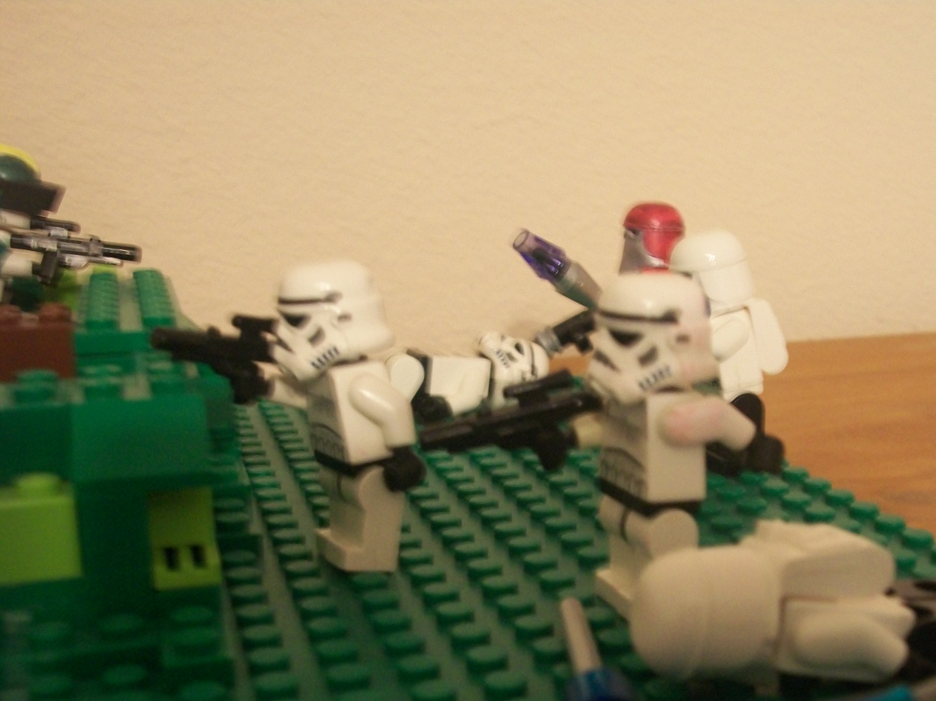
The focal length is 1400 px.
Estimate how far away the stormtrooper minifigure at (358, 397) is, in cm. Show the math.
Opposite edges: (306, 264), (383, 571)
Actual size ≈ 4.4 cm
Apparent size = sqrt((383 - 306)^2 + (571 - 264)^2) = 317 px
Depth = focal length * actual size / apparent size = 1400 * 4.4 / 317 = 19.4 cm
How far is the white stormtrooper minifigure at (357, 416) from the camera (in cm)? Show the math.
Opposite edges: (306, 264), (385, 572)
Actual size ≈ 4.4 cm
Apparent size = sqrt((385 - 306)^2 + (572 - 264)^2) = 318 px
Depth = focal length * actual size / apparent size = 1400 * 4.4 / 318 = 19.4 cm
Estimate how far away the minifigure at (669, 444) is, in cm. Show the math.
Opposite edges: (615, 278), (628, 615)
Actual size ≈ 4.3 cm
Apparent size = sqrt((628 - 615)^2 + (615 - 278)^2) = 337 px
Depth = focal length * actual size / apparent size = 1400 * 4.3 / 337 = 17.9 cm
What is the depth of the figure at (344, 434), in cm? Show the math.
Opposite edges: (305, 264), (385, 571)
Actual size ≈ 4.4 cm
Apparent size = sqrt((385 - 305)^2 + (571 - 264)^2) = 317 px
Depth = focal length * actual size / apparent size = 1400 * 4.4 / 317 = 19.4 cm
